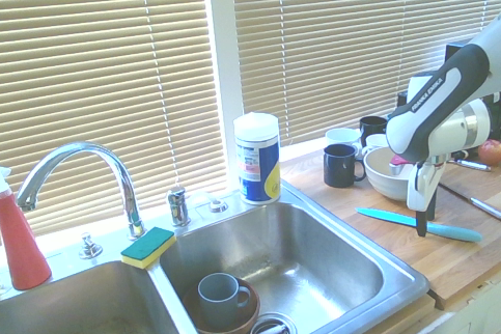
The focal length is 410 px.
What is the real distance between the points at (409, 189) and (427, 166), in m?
0.063
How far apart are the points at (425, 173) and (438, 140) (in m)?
0.126
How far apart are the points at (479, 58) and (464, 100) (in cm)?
6.4
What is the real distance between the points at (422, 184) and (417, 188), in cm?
1.3
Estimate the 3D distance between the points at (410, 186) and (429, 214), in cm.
19.0
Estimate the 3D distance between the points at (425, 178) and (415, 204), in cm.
5.6
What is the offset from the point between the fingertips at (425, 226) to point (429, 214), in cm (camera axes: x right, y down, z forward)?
1.8, -2.4, 2.3
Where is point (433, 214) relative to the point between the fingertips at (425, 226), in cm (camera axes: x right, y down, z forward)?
2.4, -2.4, 1.9
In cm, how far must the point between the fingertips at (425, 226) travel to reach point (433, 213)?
4.0
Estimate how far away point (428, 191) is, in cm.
80.7
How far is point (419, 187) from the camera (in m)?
0.781
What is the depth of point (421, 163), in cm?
79.3
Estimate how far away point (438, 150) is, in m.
0.691
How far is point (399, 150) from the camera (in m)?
0.699
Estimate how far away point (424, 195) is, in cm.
78.1
